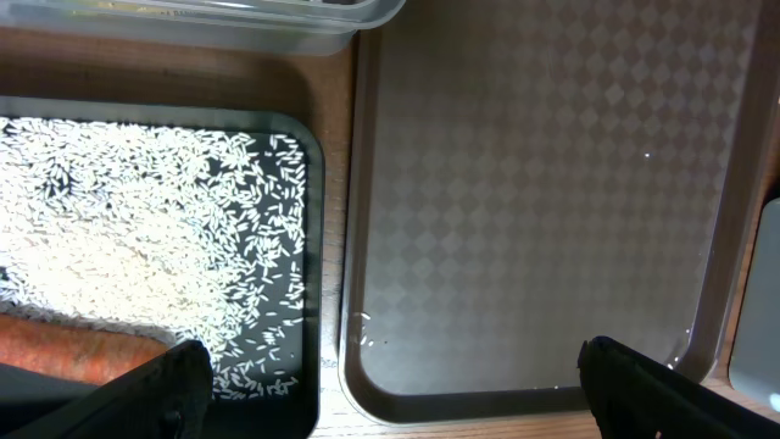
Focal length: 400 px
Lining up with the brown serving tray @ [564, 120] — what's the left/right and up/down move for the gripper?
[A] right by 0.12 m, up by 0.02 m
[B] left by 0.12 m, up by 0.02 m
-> A
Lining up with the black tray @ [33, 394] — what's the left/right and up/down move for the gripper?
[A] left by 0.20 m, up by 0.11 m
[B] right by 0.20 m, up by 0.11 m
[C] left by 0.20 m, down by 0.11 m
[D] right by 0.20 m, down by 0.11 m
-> C
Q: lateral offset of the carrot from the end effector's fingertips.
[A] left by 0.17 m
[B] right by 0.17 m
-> A
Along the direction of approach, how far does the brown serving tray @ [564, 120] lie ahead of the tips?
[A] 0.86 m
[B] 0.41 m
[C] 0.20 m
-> C
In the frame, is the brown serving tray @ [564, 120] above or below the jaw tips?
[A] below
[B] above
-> B
